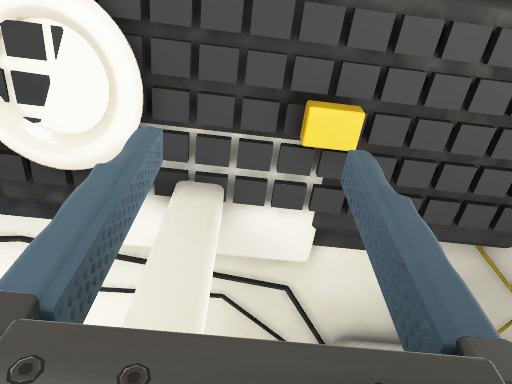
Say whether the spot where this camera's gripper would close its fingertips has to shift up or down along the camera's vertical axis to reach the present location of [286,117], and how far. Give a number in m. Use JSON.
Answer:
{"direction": "up", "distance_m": 0.066}

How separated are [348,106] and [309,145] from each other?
0.190ft

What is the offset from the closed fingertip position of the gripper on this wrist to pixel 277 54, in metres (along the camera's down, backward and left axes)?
(-0.124, -0.214, -0.022)

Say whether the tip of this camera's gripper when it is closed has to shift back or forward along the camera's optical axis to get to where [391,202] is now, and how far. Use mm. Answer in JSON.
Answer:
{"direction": "back", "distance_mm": 40}

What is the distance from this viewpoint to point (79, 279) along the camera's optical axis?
86mm

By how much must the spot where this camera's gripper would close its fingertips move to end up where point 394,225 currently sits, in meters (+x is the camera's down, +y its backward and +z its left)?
(0.027, 0.051, -0.044)

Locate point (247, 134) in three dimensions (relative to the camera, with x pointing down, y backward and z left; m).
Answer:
(-0.067, -0.437, 0.010)

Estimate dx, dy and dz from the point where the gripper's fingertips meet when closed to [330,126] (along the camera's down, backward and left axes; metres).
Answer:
(-0.053, -0.227, -0.079)

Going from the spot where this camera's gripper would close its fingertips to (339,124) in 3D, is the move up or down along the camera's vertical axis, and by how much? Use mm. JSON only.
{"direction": "up", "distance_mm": 55}

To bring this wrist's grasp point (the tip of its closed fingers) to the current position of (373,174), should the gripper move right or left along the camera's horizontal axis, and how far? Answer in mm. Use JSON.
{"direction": "right", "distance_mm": 46}

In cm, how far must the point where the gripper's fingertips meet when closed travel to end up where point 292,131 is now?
26.5

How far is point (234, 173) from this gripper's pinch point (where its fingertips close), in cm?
29.7

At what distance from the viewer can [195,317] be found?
0.941ft

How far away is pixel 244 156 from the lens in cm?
44.0

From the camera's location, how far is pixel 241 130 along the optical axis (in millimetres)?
434

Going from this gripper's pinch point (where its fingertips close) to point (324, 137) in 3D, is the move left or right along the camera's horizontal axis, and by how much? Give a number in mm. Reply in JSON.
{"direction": "right", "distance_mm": 74}

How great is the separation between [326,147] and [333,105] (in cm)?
4.5

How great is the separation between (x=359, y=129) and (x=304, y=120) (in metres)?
0.06

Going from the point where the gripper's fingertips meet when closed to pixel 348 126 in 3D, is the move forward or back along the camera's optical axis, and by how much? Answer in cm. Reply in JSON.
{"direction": "forward", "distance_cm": 22.6}

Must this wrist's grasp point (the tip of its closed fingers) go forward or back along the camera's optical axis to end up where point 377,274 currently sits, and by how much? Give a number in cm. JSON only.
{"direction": "back", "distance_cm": 5.0}
